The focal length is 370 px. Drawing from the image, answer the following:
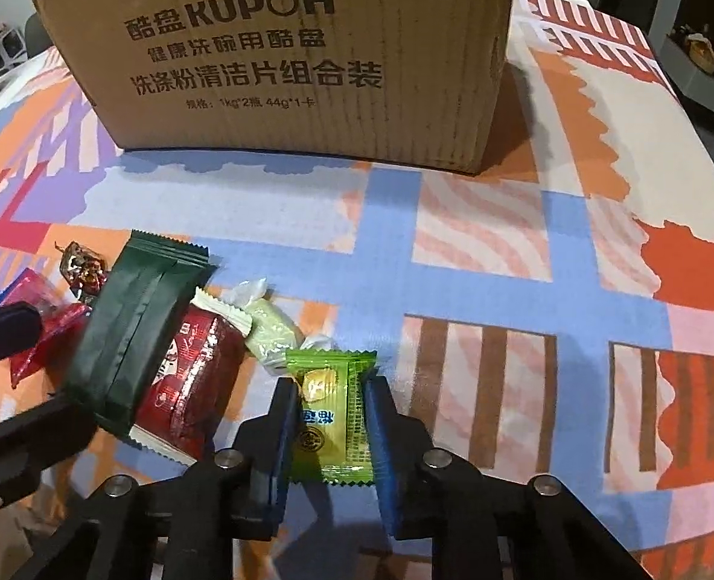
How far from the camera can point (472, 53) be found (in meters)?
0.113

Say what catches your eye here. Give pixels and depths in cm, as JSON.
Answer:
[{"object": "green-yellow snack packet", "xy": [335, 415], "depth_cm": 11.5}, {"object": "pale green candy", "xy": [273, 334], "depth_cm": 13.3}]

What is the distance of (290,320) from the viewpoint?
0.143 meters

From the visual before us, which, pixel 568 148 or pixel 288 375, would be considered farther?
pixel 568 148

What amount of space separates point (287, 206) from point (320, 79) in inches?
2.46

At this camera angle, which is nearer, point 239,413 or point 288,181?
point 239,413

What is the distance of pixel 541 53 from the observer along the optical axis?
0.242 metres

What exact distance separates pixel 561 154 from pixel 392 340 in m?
0.149

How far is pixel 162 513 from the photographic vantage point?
0.198 ft

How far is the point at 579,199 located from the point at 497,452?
0.132 metres

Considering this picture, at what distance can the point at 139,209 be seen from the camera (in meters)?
0.183

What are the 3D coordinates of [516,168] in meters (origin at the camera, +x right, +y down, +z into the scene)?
(0.085, -0.064, 0.177)

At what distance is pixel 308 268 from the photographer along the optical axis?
0.511ft

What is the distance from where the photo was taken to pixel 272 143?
18.5 centimetres

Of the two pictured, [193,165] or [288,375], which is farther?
[193,165]

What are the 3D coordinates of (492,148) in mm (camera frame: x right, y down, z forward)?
(75, -77, 184)

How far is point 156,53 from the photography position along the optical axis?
13.3 cm

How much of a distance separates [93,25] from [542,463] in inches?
10.87
